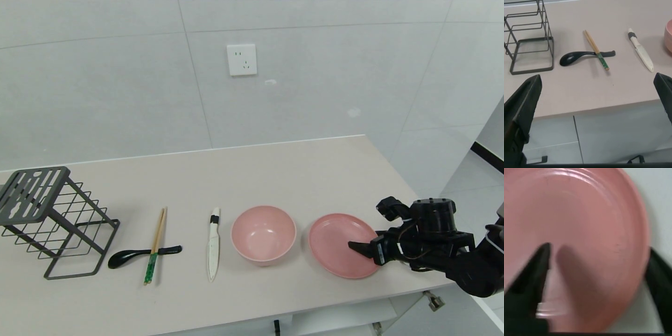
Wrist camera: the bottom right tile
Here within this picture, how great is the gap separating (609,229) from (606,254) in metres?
0.023

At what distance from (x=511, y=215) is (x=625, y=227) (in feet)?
0.384

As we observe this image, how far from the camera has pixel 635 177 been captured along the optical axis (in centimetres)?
16.4

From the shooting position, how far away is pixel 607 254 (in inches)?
5.62

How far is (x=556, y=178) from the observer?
0.153 m

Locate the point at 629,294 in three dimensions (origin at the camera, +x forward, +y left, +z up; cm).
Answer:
(12.1, -3.3, -3.4)

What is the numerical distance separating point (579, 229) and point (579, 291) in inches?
2.33

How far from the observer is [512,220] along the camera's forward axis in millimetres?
157

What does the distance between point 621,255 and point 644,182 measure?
0.279 feet

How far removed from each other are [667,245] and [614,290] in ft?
0.220

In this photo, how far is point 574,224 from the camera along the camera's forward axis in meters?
0.151

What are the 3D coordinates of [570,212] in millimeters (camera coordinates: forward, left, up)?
(152, 18, 39)

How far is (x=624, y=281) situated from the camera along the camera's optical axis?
0.437 ft

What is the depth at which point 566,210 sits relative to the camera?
153 millimetres

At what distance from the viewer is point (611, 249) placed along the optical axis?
14.2cm

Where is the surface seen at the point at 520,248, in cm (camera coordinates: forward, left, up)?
(15.5, 7.0, 0.4)

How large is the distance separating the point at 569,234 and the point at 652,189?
0.099 meters

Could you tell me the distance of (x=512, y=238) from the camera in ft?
0.513
